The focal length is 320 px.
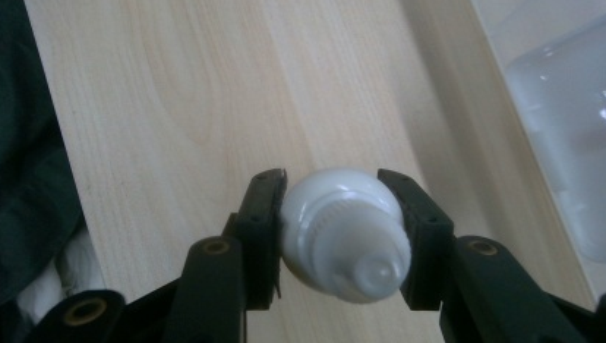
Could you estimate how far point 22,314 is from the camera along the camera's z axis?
20.0 cm

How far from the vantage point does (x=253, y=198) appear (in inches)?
3.41

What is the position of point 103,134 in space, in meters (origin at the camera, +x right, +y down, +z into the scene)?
(-0.096, -0.018, 0.151)

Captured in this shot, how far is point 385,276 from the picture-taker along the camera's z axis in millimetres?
65

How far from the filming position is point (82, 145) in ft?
0.494

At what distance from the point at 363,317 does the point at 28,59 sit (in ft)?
0.797

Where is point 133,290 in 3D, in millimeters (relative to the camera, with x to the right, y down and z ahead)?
(-79, 56, 146)

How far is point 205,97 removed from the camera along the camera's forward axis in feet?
0.508

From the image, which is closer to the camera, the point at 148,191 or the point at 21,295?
the point at 148,191

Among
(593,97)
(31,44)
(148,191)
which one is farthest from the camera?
(31,44)

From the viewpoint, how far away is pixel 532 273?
0.153 metres

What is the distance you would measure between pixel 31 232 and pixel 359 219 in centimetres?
21.7

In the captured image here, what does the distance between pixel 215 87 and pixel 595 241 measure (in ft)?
0.516

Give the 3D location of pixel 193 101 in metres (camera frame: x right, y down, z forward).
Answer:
(-0.053, -0.034, 0.154)

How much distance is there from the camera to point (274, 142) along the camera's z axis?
0.154 m

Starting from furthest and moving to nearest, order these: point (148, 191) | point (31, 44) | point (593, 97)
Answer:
point (31, 44)
point (148, 191)
point (593, 97)

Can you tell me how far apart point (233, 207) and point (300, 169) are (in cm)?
3.7

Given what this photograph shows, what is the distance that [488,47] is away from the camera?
0.161 meters

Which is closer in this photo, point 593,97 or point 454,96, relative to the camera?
point 593,97

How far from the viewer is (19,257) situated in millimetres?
189

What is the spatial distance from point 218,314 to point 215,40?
141 mm

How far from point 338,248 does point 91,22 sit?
16.8 centimetres
